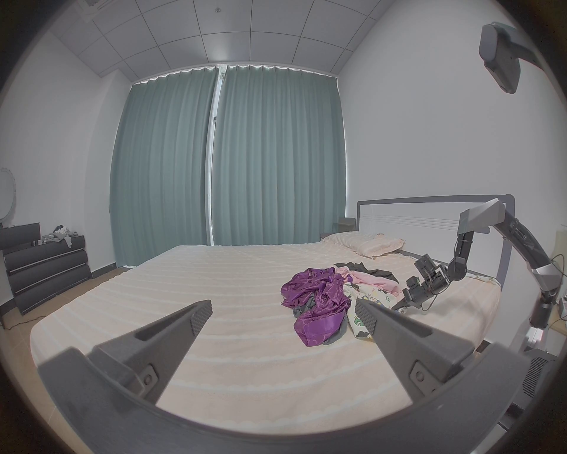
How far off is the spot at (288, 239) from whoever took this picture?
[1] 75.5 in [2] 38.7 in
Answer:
1
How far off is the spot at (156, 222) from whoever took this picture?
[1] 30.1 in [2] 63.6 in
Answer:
2
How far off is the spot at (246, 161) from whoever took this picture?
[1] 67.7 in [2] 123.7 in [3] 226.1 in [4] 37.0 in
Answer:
1
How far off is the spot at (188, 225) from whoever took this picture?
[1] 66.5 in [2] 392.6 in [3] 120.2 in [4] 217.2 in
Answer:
1
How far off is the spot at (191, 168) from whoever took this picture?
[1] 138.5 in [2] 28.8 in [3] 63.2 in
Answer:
3
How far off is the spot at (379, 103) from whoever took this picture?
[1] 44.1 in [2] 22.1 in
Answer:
1
